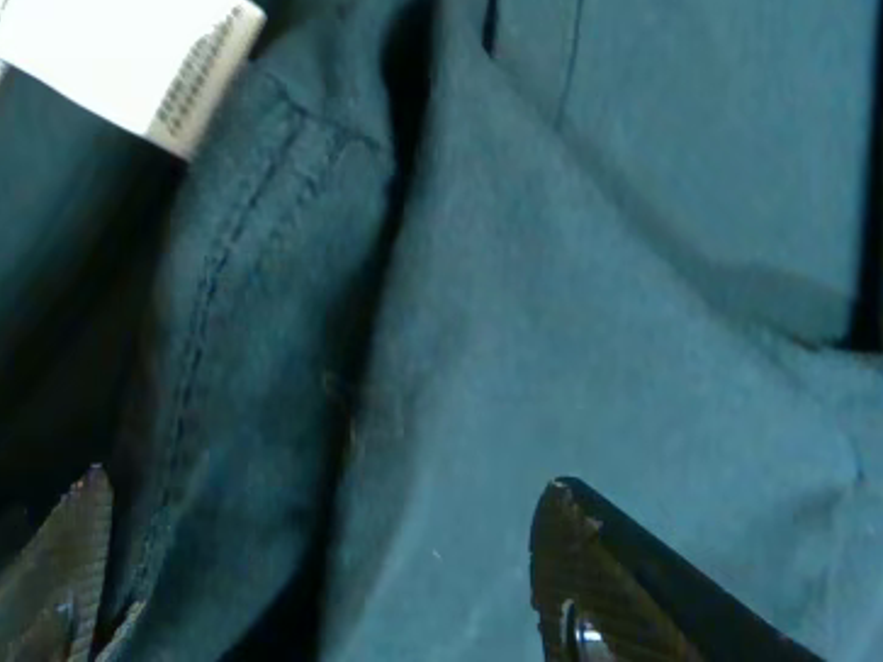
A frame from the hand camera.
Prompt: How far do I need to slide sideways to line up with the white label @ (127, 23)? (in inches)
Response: Left: 1.2 inches

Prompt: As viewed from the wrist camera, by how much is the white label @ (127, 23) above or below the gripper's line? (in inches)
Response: Up: 1.8 inches

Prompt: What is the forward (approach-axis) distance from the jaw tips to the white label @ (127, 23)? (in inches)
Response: About 2.1 inches

